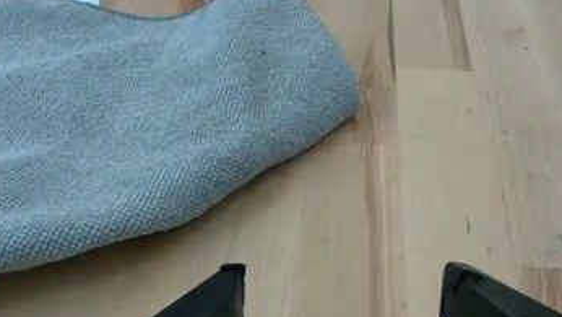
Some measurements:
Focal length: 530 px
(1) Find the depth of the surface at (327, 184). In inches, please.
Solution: Approx. 9.2 inches
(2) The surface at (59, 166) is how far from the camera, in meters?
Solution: Approx. 0.228 meters
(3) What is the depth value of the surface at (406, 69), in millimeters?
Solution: Approx. 292 millimeters
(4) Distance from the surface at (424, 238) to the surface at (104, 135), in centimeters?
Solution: Approx. 15.0 centimeters
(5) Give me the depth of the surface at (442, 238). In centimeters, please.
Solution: Approx. 21.3 centimeters
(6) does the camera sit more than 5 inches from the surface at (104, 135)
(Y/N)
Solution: Y
